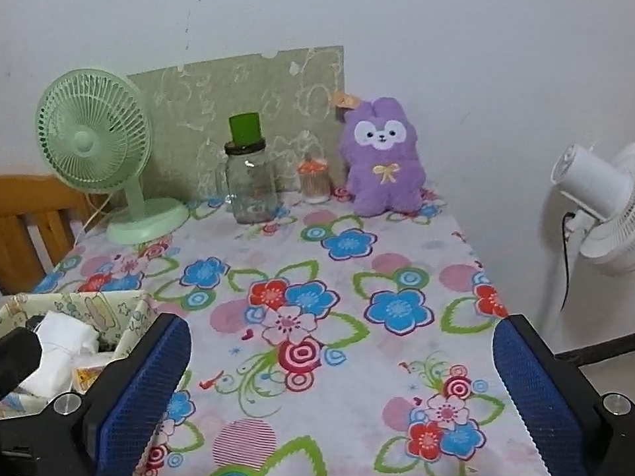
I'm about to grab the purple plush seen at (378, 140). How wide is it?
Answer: 12.2 centimeters
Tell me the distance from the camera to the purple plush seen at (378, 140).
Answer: 69.2 centimeters
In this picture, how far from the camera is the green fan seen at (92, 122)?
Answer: 53.5 centimeters
